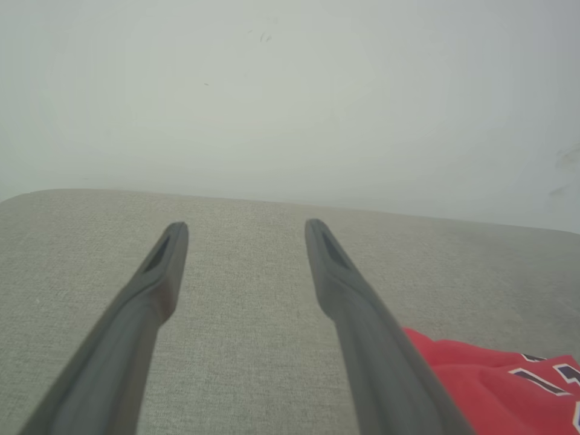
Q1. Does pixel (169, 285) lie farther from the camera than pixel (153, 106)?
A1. no

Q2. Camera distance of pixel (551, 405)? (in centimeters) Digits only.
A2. 20.2

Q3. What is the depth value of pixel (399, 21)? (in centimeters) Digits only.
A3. 55.2

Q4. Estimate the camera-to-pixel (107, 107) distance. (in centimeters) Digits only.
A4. 56.4

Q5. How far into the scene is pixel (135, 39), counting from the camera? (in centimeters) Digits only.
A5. 51.3

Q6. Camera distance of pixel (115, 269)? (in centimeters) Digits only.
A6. 29.9

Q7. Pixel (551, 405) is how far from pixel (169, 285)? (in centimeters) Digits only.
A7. 26.0

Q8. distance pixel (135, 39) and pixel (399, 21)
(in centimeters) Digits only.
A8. 49.7

